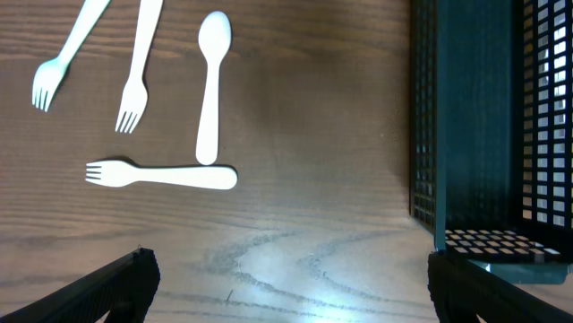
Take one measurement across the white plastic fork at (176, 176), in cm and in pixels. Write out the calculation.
Actual size ≈ 15.9 cm
Opposite edges: (87, 172), (236, 180)
Size in the image = √((236 − 87)² + (180 − 172)²) = 149 px
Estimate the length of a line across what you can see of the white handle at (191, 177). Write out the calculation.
Actual size ≈ 10.3 cm
Opposite edges: (139, 177), (237, 177)
Size in the image = 237 − 139 = 98 px
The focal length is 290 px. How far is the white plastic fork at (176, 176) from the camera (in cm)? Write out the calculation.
Depth = focal length × actual size ÷ size in the image = 290 × 15.9 ÷ 149 = 30.9 cm
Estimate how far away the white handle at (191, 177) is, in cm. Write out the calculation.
Depth = focal length × actual size ÷ size in the image = 290 × 10.3 ÷ 98 = 30.5 cm
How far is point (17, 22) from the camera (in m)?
0.306
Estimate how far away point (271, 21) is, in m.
0.304
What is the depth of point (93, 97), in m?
0.305
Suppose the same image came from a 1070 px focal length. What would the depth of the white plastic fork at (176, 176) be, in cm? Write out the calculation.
Depth = focal length × actual size ÷ size in the image = 1070 × 15.9 ÷ 149 = 114.2 cm
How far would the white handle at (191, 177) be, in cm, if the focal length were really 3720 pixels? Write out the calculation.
Depth = focal length × actual size ÷ size in the image = 3720 × 10.3 ÷ 98 = 391.0 cm
